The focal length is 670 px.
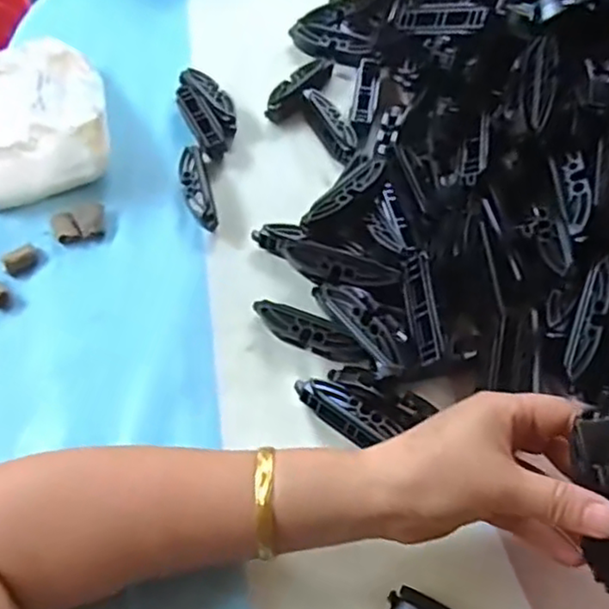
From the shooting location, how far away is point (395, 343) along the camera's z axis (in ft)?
1.270

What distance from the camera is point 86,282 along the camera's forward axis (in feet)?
1.505

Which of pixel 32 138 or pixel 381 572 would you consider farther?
pixel 32 138

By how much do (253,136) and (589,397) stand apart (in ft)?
1.033

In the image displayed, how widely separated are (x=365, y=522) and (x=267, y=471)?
50 millimetres

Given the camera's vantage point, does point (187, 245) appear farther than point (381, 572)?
Yes

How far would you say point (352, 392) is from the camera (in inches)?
15.53

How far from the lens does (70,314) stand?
443mm

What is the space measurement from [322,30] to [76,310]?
0.324 meters

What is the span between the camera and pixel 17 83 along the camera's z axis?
1.716 ft

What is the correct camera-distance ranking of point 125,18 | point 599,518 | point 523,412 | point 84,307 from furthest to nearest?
point 125,18
point 84,307
point 523,412
point 599,518

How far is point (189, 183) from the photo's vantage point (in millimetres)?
492

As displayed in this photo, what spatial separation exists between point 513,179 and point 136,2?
0.408 meters

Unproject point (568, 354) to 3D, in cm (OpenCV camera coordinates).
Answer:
(15.3, 3.1, 39.9)

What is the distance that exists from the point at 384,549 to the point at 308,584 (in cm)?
4.5

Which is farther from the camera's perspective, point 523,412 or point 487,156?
point 487,156

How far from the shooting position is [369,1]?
0.602 meters

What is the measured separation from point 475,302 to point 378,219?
9.0 cm

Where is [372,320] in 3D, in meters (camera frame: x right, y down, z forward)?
(0.039, 0.010, 0.391)

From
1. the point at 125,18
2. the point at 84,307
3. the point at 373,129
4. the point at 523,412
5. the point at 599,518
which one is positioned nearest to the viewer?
the point at 599,518

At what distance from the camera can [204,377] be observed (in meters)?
0.411

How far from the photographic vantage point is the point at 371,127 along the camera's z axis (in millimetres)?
535

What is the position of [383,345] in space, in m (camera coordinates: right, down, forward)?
(0.045, 0.025, 0.389)
